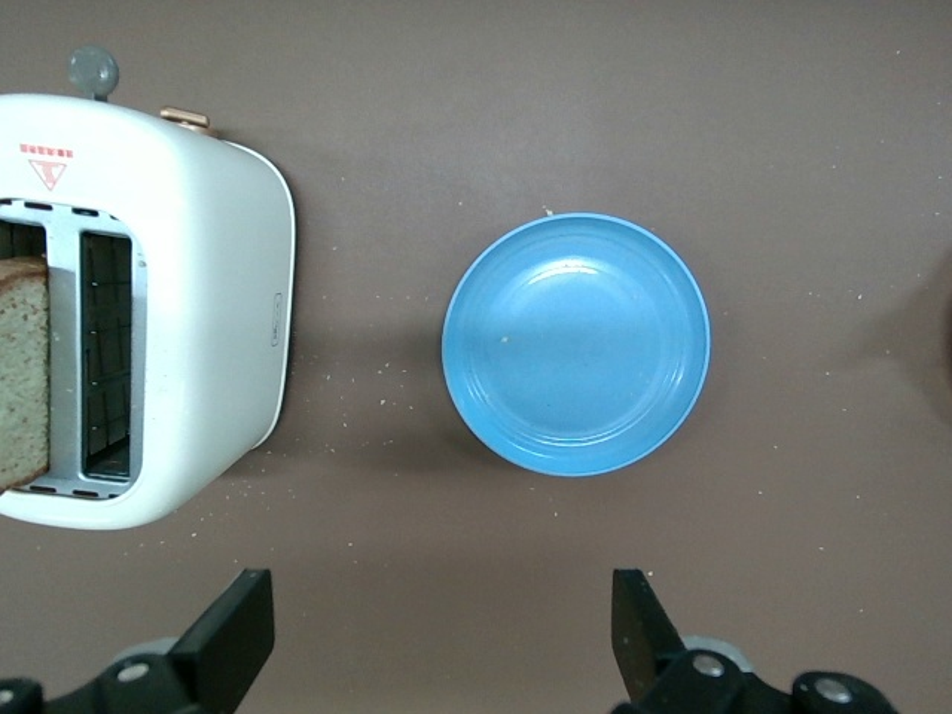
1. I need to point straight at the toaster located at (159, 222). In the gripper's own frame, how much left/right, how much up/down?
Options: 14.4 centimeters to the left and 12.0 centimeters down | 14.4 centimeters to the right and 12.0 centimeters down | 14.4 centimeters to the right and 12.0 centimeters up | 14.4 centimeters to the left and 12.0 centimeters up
14.4 centimeters to the left and 12.0 centimeters up
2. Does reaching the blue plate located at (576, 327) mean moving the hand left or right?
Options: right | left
right
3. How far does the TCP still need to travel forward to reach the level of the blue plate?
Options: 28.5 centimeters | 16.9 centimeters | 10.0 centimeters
28.5 centimeters
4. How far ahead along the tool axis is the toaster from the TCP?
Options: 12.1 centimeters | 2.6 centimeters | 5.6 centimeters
12.1 centimeters
